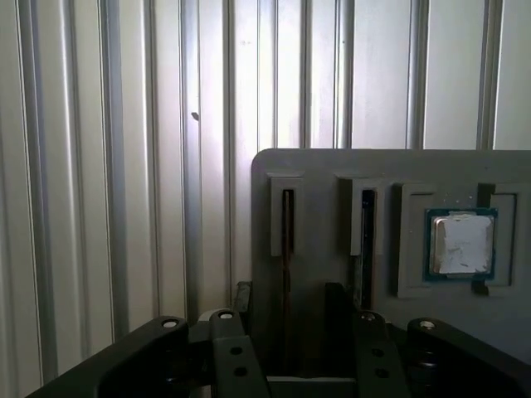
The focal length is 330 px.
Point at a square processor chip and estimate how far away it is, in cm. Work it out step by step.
Pixel: (460, 245)
Endpoints: (460, 210), (460, 279)
Span in the image = 279 - 210 = 69 px
Actual span ≈ 3.5 cm
Depth = focal length × actual span / span in the image = 330 × 3.5 / 69 = 16.7 cm
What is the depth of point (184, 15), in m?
0.165
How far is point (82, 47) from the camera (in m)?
0.164
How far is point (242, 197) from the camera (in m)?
0.173
